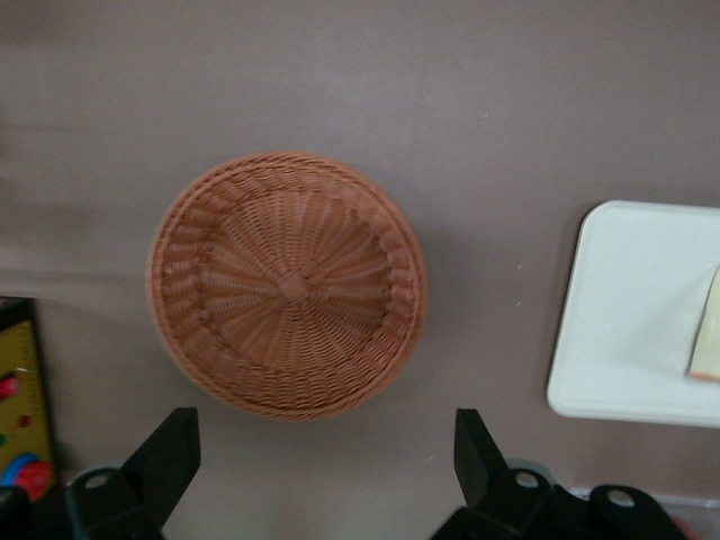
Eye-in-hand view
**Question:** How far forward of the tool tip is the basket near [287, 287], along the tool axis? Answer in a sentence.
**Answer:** The approach-axis offset between the TCP and the basket near [287, 287] is 13.5 in.

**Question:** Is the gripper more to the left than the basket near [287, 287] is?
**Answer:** No

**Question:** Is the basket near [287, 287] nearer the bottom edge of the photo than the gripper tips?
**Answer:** No.

